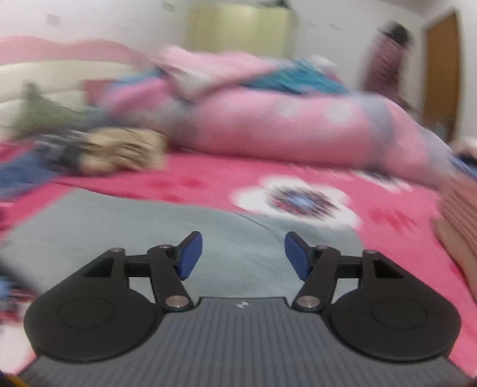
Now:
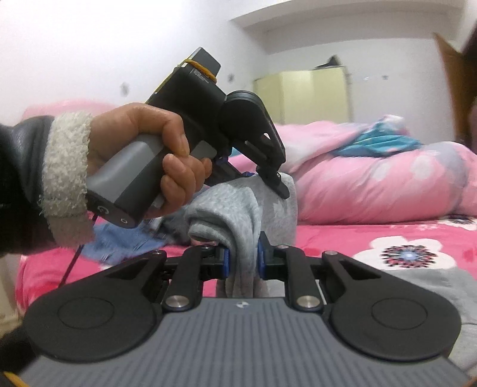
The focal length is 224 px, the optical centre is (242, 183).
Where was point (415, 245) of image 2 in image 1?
[313, 191]
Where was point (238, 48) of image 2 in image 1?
out of view
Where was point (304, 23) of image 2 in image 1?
out of view
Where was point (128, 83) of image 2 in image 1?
[59, 16]
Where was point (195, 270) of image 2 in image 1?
on the gripper
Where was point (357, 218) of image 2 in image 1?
[259, 155]
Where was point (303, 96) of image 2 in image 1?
[241, 30]
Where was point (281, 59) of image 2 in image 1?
out of view
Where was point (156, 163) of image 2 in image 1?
out of view
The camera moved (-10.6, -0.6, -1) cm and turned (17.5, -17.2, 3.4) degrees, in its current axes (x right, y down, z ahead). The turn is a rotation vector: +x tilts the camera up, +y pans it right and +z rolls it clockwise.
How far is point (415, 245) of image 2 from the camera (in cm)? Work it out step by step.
Same point in image 1: (313, 191)
Lens distortion: too large to triangulate
Estimated depth ≈ 39.4 cm
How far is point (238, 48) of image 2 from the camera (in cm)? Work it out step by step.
Same point in image 1: out of view, so can't triangulate
Estimated depth ≈ 219.3 cm
